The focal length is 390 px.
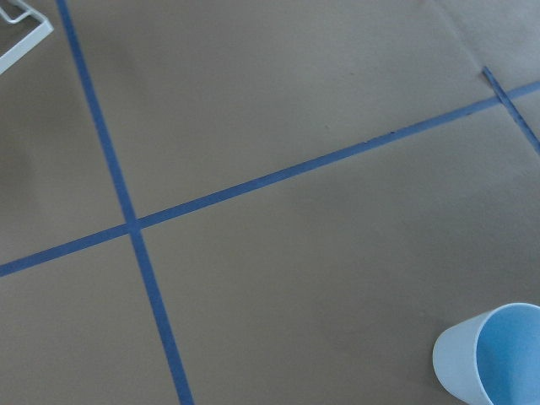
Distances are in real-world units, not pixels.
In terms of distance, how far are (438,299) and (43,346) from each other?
0.33m

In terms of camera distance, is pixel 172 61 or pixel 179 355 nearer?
pixel 179 355

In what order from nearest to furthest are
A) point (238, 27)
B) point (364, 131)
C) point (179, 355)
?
point (179, 355), point (364, 131), point (238, 27)

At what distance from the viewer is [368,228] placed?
358mm

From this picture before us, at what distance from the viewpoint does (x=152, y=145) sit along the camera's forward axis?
1.218ft

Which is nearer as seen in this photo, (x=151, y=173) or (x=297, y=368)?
(x=297, y=368)

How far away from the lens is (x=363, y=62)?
1.382 ft

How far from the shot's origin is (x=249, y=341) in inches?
12.54

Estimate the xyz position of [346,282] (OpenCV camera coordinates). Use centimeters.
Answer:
(6.6, 6.7, 34.0)

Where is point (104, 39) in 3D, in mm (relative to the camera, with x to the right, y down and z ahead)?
(-173, -173, 408)

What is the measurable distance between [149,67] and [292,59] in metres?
0.15

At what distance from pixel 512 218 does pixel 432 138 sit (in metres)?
0.11

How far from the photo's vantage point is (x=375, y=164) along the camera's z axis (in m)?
0.38

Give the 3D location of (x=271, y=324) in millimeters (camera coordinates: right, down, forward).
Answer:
(1, 99, 324)

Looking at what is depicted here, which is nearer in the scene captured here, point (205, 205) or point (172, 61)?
point (205, 205)

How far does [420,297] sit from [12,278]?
34.4 cm

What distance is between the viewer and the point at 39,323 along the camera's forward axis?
0.31 metres

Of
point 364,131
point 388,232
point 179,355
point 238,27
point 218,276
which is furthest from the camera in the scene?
point 238,27

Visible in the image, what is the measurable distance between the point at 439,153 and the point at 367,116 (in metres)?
0.08

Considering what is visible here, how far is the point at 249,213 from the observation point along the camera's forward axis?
35.5 cm

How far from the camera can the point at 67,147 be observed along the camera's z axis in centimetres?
36.4

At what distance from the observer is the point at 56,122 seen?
37.2 cm

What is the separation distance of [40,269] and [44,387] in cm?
9.2
